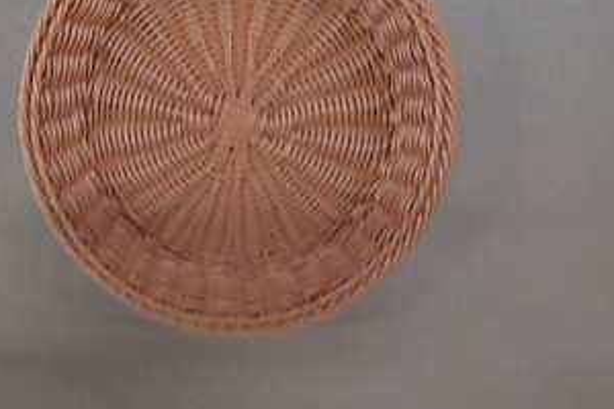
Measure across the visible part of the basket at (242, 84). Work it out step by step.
Real span ≈ 28.8 cm
Opposite edges: (21, 109), (457, 109)
Span in pixels = 457 - 21 = 436 px
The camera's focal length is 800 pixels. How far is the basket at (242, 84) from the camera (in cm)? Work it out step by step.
Distance = focal length × real span / span in pixels = 800 × 28.8 / 436 = 52.8 cm
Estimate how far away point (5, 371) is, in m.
0.660
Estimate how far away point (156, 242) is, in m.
0.601
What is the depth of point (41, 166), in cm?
54.5
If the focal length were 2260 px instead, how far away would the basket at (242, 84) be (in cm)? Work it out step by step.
Distance = focal length × real span / span in pixels = 2260 × 28.8 / 436 = 149.3 cm
